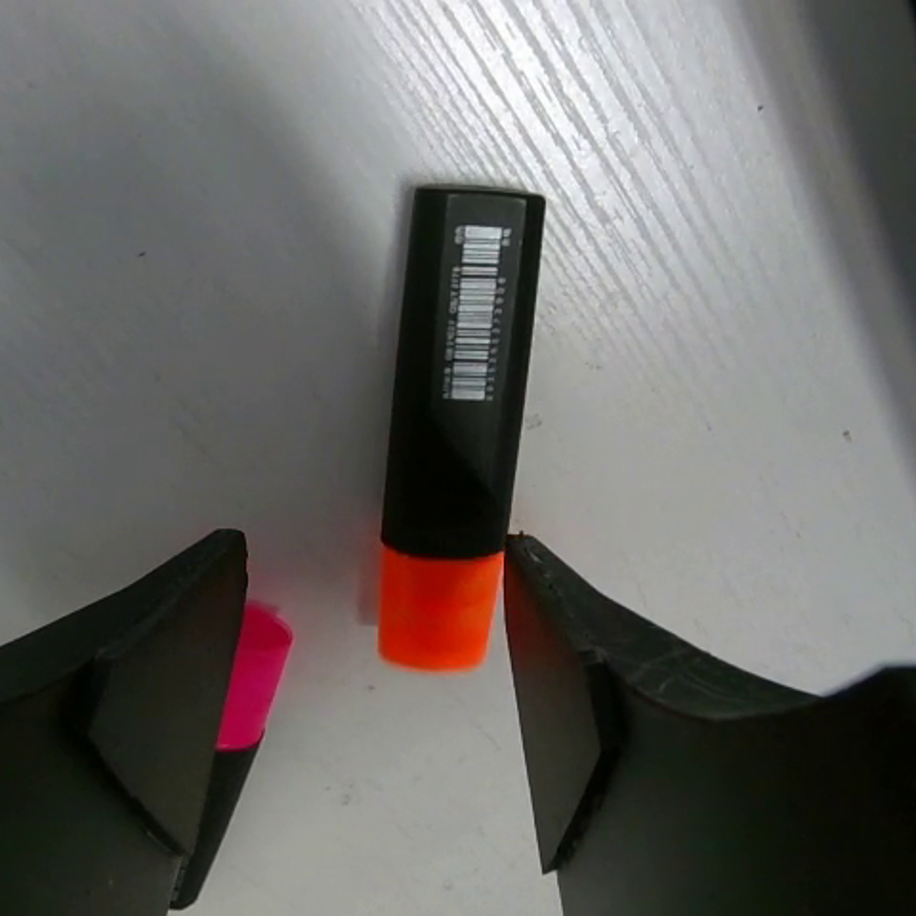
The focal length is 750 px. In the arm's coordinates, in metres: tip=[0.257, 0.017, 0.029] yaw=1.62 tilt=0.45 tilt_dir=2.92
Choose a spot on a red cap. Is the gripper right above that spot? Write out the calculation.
Red cap: at (439, 602)
Spot straight below the gripper: (362, 500)
Offset right in the picture ~ 0.015 m
Offset up in the picture ~ -0.018 m
Picture right, in the arm's axes = (cos(yaw), sin(yaw)) = (cos(1.62), sin(1.62)) = (-0.049, 0.999)
Picture up, in the arm's axes = (-sin(yaw), cos(yaw)) = (-0.999, -0.049)
Move = offset right * picture right + offset up * picture up = 0.015 * (-0.049, 0.999) + (-0.018) * (-0.999, -0.049) = (0.017, 0.016) m
Target = tip + move = (0.257, 0.017) + (0.017, 0.016) = (0.274, 0.033) m
Length of the move = sqrt(0.017**2 + 0.016**2) = 0.023 m
Lined up (within 0.02 m)? 0.023 >= 0.02, so no
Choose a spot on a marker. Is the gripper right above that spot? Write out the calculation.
Marker: at (474, 239)
Spot straight below the gripper: (362, 500)
Offset right in the picture ~ 0.021 m
Offset up in the picture ~ 0.058 m
Picture right, in the arm's axes = (cos(yaw), sin(yaw)) = (cos(1.62), sin(1.62)) = (-0.049, 0.999)
Picture up, in the arm's axes = (-sin(yaw), cos(yaw)) = (-0.999, -0.049)
Move = offset right * picture right + offset up * picture up = 0.021 * (-0.049, 0.999) + 0.058 * (-0.999, -0.049) = (-0.059, 0.018) m
Target = tip + move = (0.257, 0.017) + (-0.059, 0.018) = (0.198, 0.035) m
Length of the move = sqrt((-0.059)**2 + 0.018**2) = 0.062 m
Lined up (within 0.02 m)? 0.062 >= 0.02, so no
